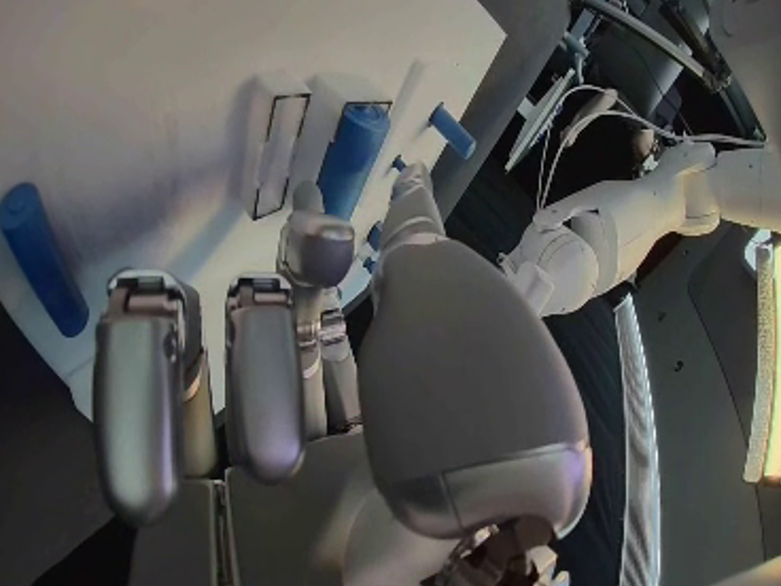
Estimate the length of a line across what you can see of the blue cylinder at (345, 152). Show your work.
Actual size: about 2.4 cm
Opposite edges: (330, 146), (373, 164)
Size in pixels = sqrt((373 - 330)^2 + (164 - 146)^2) = 47 px
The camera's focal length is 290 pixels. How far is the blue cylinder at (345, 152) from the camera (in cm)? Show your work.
Depth = focal length * actual size / size in pixels = 290 * 2.4 / 47 = 14.8 cm
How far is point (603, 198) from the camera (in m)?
0.31
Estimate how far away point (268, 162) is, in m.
0.12
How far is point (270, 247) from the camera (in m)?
0.19
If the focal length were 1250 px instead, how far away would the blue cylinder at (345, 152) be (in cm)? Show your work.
Depth = focal length * actual size / size in pixels = 1250 * 2.4 / 47 = 63.8 cm
